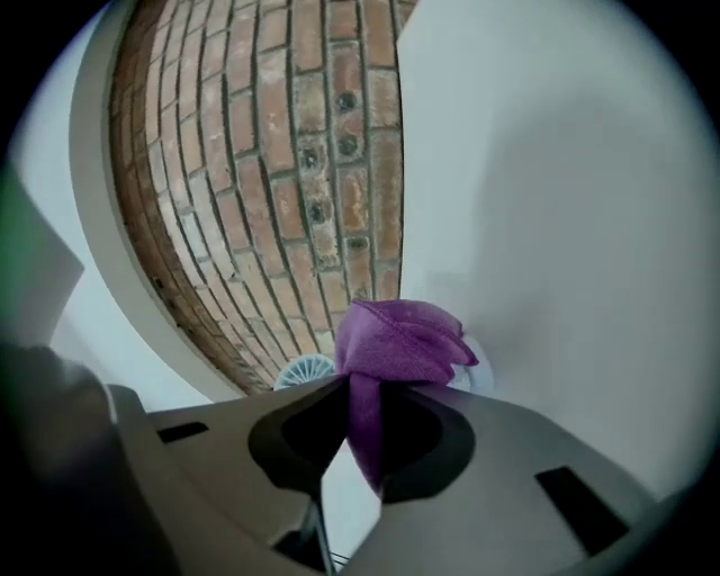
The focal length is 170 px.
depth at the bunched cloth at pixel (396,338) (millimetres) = 92
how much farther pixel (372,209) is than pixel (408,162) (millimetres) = 59
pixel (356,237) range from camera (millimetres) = 316
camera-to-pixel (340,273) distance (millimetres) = 358
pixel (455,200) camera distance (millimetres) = 156
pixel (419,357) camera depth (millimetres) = 83
